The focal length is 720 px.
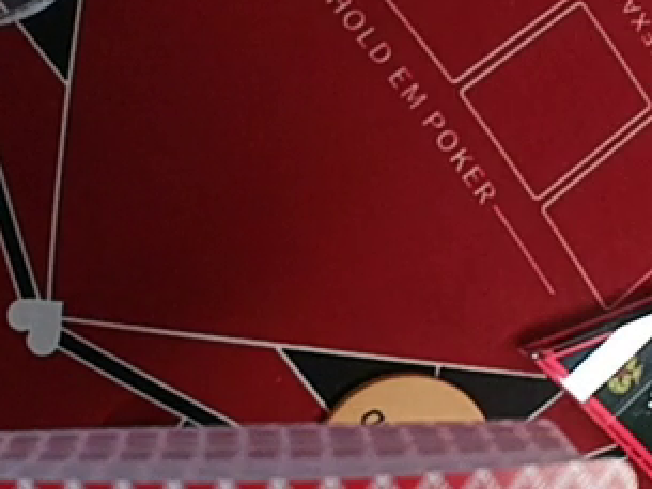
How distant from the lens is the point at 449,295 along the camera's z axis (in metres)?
0.186

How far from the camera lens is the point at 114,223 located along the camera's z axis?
0.578 ft

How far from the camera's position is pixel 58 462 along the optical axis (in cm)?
5.4

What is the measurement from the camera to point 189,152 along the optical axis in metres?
0.177

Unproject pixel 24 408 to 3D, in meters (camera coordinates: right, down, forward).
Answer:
(-0.080, 0.043, 0.178)

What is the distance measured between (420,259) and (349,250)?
0.060 ft

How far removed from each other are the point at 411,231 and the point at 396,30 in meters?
0.051

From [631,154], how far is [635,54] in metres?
0.028

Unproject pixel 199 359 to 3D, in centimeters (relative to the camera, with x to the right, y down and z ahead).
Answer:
(-3.2, 2.9, 18.1)

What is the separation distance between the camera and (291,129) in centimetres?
17.9

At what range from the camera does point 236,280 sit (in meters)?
0.180

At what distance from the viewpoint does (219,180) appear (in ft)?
0.584

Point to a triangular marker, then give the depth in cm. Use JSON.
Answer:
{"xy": [644, 374], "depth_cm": 18.8}

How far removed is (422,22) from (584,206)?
0.065m

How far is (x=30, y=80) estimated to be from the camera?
0.562 feet

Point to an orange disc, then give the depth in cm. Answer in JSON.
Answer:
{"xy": [409, 402], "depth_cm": 18.3}
